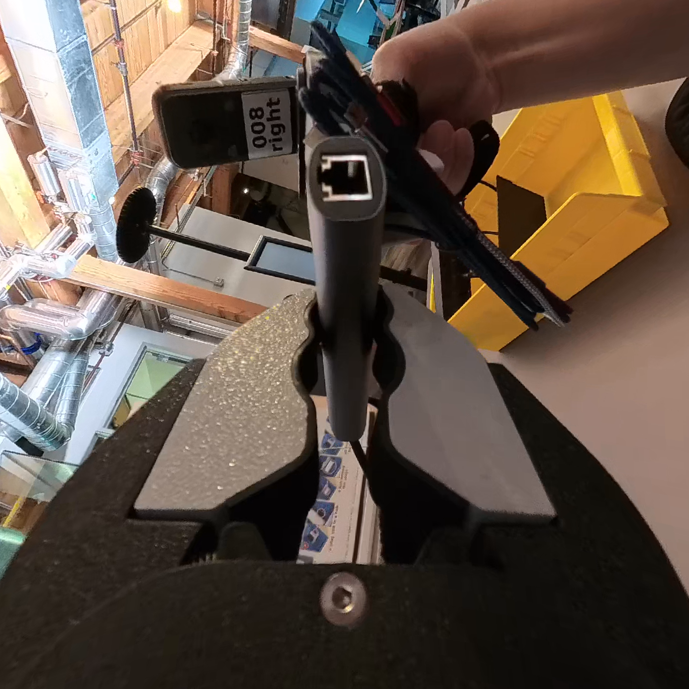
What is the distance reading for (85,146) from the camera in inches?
102.52

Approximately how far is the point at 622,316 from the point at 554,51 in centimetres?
25.4

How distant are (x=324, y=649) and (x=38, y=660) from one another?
0.03 m

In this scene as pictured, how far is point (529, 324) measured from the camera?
0.17m

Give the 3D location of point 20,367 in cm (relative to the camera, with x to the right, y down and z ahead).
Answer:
(-302.2, 19.4, 382.4)

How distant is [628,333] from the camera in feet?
1.19

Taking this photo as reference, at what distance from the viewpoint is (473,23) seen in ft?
0.69

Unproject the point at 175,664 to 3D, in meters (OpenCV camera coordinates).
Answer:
(-0.018, 0.035, 0.047)

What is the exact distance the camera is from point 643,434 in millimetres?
324

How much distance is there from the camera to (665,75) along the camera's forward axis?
0.23 m

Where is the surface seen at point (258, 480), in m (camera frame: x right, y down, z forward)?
(-0.014, 0.022, 0.069)

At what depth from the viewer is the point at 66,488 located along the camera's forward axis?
0.07 metres

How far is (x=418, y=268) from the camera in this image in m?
3.62

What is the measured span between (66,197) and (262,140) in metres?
3.22

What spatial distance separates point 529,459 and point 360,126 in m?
0.10

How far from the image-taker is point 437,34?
20.3cm

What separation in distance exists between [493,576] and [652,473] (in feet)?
1.12
